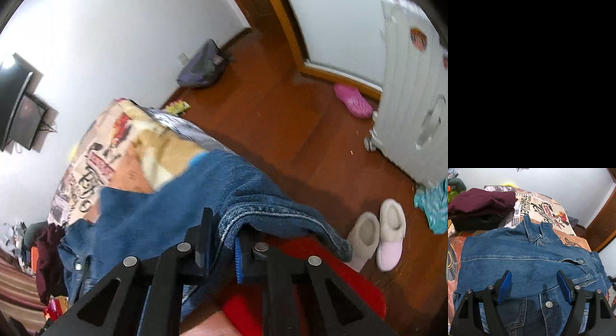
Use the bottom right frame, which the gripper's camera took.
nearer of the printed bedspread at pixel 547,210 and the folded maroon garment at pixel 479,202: the folded maroon garment
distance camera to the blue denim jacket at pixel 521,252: 9.0 inches
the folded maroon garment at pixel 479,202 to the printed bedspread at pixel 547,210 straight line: 19.2 inches
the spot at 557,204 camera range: 24.7 inches
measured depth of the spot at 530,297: 6.2 inches
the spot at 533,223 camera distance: 12.0 inches
